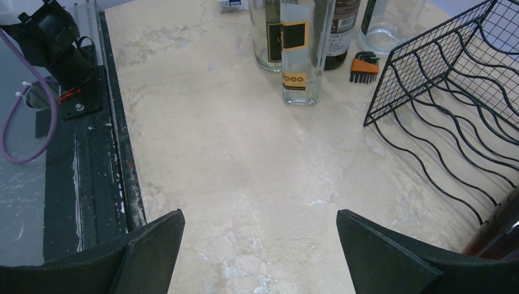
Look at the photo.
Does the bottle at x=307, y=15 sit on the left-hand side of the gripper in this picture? No.
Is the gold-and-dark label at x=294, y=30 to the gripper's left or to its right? right
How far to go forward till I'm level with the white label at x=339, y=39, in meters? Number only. 0.370
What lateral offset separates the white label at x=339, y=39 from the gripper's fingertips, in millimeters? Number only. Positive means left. -135
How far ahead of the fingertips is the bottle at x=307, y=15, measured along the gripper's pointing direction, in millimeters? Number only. 267
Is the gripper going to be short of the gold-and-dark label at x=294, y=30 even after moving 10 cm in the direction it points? Yes.
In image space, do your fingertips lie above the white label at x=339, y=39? No.
